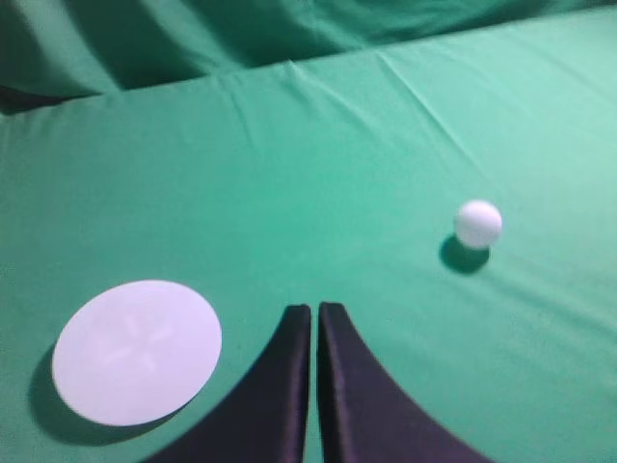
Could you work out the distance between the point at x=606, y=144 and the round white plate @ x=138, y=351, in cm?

Roughly 52.1 centimeters in a straight line.

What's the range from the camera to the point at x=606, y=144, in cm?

Estimated at 52.9 centimeters.

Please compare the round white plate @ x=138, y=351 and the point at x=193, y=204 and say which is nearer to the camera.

The round white plate @ x=138, y=351 is closest.

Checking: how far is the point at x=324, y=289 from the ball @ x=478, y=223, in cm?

Close to 14.2 centimeters.

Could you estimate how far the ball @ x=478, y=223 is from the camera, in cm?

Around 40.2 centimeters.

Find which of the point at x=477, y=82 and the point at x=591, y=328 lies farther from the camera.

The more distant is the point at x=477, y=82.

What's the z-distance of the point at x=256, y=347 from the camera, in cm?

That's 36.3 centimeters.

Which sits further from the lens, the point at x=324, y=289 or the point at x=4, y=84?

the point at x=4, y=84

